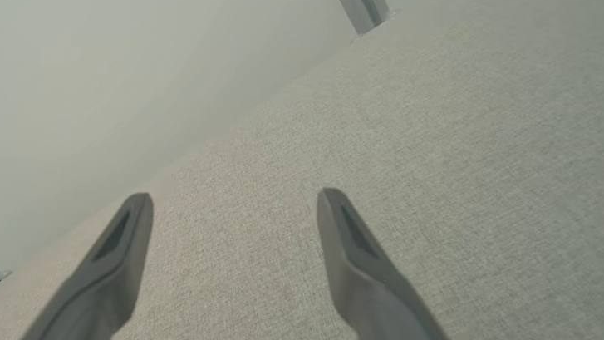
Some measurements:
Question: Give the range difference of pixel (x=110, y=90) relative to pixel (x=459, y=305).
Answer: roughly 0.484 metres

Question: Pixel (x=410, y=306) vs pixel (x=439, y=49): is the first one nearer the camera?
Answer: yes

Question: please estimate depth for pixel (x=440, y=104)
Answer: roughly 0.283 metres

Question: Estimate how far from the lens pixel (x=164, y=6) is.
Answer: roughly 0.625 metres

